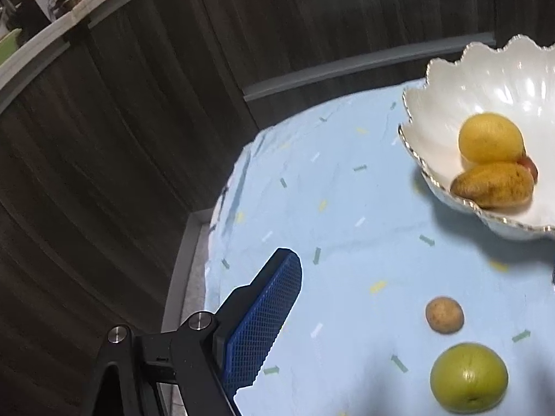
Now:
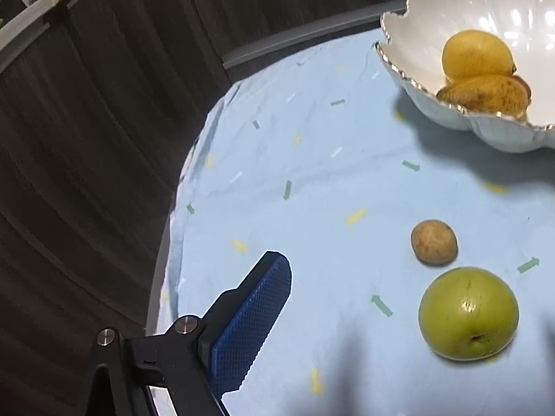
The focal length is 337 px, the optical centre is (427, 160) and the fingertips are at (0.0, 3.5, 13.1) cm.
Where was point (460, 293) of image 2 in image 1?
[464, 366]
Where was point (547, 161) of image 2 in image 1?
[545, 245]
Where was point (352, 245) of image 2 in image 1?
[374, 311]
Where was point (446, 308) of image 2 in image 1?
[452, 378]
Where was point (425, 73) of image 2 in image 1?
[443, 149]
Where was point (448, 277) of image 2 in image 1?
[455, 351]
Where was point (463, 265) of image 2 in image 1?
[467, 339]
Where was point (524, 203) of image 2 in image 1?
[522, 281]
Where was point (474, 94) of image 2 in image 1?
[486, 187]
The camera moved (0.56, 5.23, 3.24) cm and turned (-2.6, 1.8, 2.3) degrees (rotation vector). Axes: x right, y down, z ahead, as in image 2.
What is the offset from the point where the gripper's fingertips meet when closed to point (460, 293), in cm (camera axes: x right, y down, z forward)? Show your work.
Same point in image 1: (464, 366)
Lens distortion: too large to triangulate
Depth ≈ 13.9 cm
Right of the camera ≈ 1.5 cm
Down from the camera ≈ 5.9 cm
From the fingertips = (right, down, depth) − fingertips = (1.5, 5.9, 13.9) − (0.0, 3.5, 13.1) = (1.5, 2.4, 0.8) cm
Would the fingertips close on that exact spot? no
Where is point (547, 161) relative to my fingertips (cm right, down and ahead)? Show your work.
Same point in image 1: (545, 245)
Lens distortion: small
Corrected for the turn = (545, 245) rotated by (2.6, -1.8, -2.3) degrees = (535, 224)
Shift in y = 224 − 161 = 63 px
Pixels from centre = 224 − 160 = 64 px
Depth = (focal length × move down − pixels from centre × move ahead) / shift = (337 × 5.23 − 64 × 3.24) / 63 = (1762.51 − 207.36) / 63 = 1555.15 / 63 = 24.7 cm
Right of the camera ≈ 9.1 cm
Down from the camera ≈ 0.1 cm
From the fingertips = (right, down, depth) − fingertips = (9.1, 0.1, 24.7) − (0.0, 3.5, 13.1) = (9.1, -3.4, 11.6) cm
Would the fingertips close on that exact spot? no
